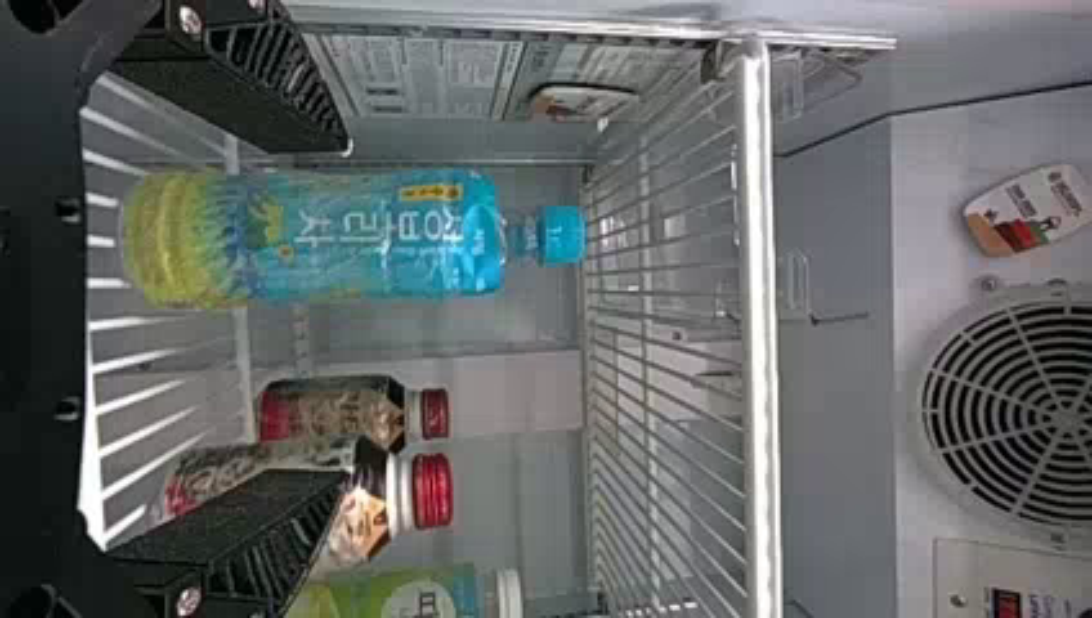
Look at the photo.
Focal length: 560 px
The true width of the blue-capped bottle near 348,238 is 5.9 centimetres.
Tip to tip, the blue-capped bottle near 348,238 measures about 20.1 centimetres.
